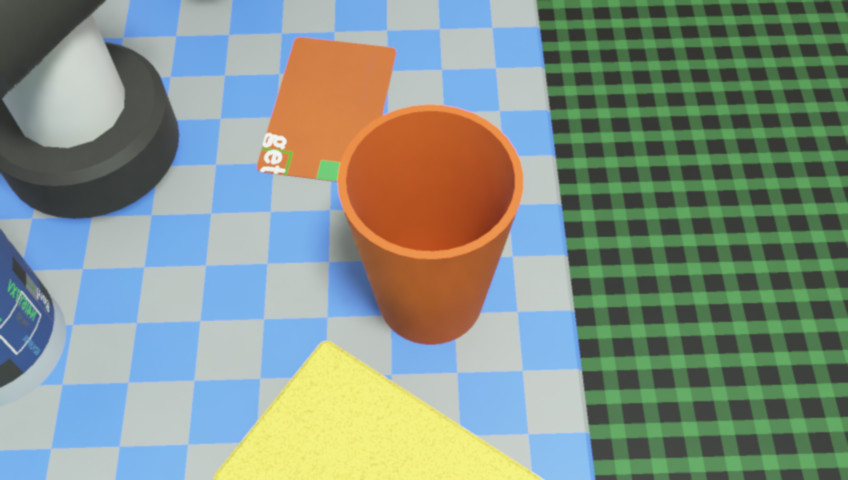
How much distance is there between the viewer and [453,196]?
1.270ft

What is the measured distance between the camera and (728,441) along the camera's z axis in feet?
3.416

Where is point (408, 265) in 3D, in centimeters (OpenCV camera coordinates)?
(-0.5, 0.9, 32.6)

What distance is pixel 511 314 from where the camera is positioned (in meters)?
0.410

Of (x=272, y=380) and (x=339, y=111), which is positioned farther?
(x=339, y=111)

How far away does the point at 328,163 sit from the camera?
45.1 cm

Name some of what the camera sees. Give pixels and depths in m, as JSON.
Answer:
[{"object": "cup", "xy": [430, 206], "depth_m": 0.395}]

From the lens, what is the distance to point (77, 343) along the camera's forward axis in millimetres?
405

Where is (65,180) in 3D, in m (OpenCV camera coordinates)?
(-0.155, -0.026, 0.408)

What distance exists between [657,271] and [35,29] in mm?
919

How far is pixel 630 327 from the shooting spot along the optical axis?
1.112 meters

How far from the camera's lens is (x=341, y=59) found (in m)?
0.483

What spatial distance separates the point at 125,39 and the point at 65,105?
11.1 centimetres

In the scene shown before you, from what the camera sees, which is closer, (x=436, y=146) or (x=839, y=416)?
(x=436, y=146)

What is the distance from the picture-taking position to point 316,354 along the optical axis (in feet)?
1.186

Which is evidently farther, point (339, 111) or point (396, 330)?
point (339, 111)

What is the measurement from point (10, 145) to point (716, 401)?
33.74 inches

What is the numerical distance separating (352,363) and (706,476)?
30.32 inches
